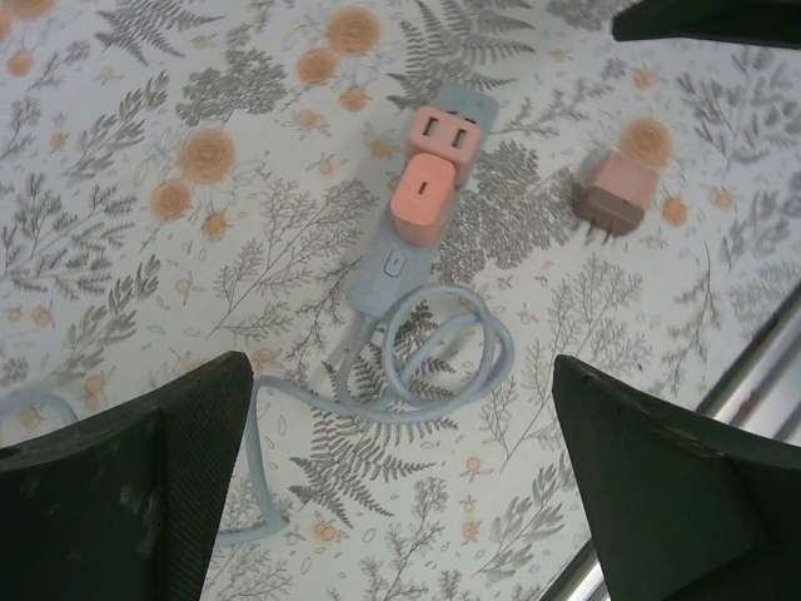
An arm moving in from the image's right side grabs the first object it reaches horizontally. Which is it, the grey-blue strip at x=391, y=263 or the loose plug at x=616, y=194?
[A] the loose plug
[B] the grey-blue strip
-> A
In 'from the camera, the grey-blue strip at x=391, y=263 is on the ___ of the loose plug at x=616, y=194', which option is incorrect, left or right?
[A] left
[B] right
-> B
